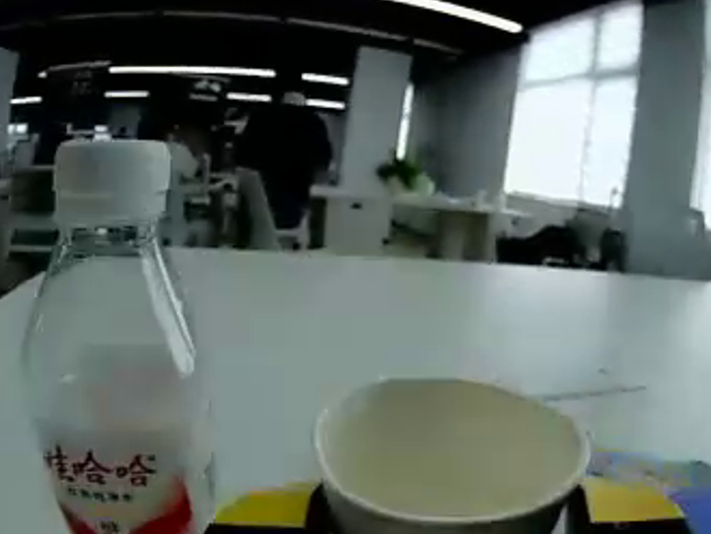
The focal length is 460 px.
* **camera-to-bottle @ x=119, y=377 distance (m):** 0.10
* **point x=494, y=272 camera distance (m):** 0.88
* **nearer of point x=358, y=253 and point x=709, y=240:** point x=709, y=240
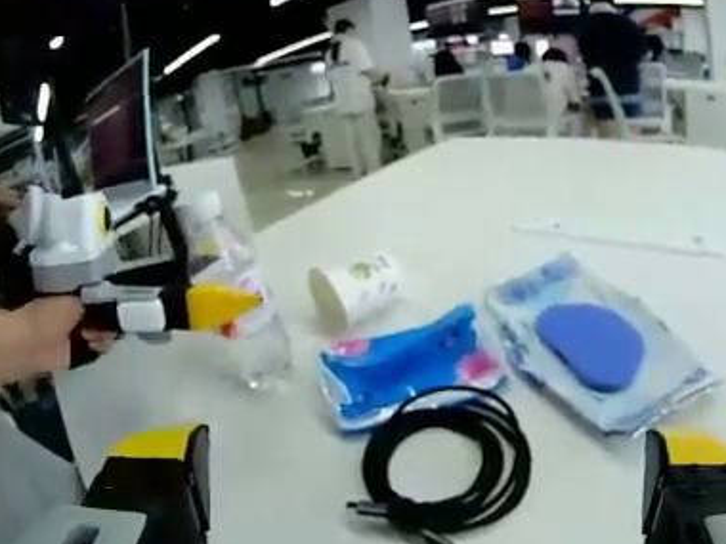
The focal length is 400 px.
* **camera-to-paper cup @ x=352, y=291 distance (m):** 0.38
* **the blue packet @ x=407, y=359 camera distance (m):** 0.31
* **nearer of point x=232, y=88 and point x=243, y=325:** point x=243, y=325
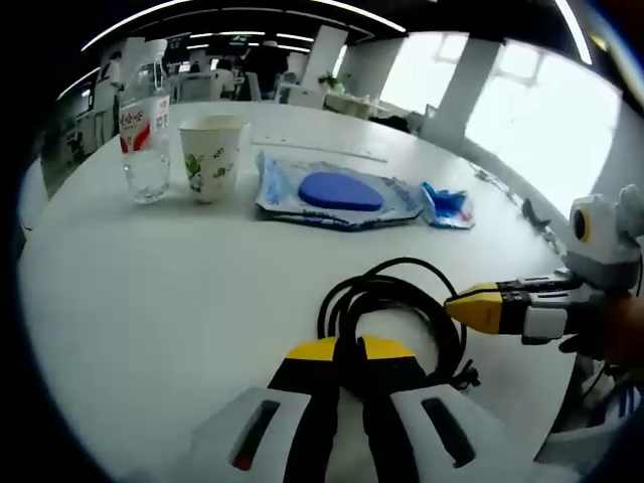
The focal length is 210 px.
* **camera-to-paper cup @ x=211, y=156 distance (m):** 0.15
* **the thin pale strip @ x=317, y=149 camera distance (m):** 0.38
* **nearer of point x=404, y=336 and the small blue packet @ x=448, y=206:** point x=404, y=336
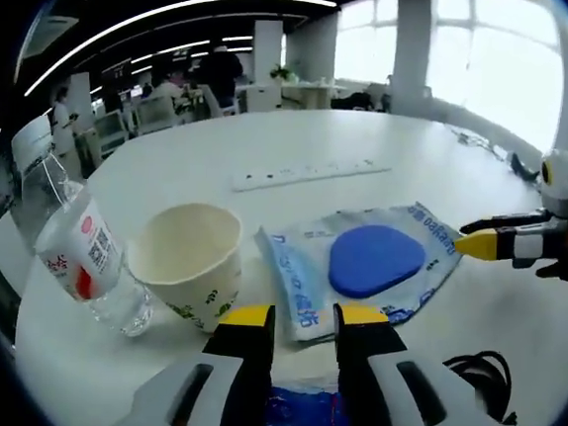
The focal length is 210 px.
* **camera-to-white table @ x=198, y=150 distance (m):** 0.45
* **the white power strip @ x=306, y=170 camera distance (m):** 0.35
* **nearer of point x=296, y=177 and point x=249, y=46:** point x=296, y=177
